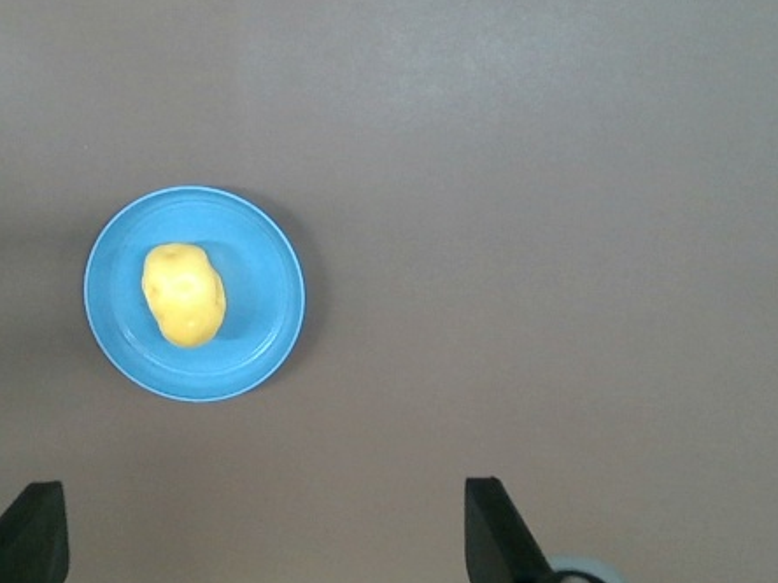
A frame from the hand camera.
- hey, quick one: which side does the potato need to scoot toward to be centred horizontally in the picture?
= right
- Relative to the blue plate @ (x=265, y=338), how far left/right, up/down and forward/back is the potato @ (x=184, y=295), using the camera's directions? [m] Use signs: + is right and up and forward.
= -0.063, 0.044, -0.055
- Is the potato narrow enough for gripper fingers that max out at 0.11 meters? Reply YES or NO.
= YES.
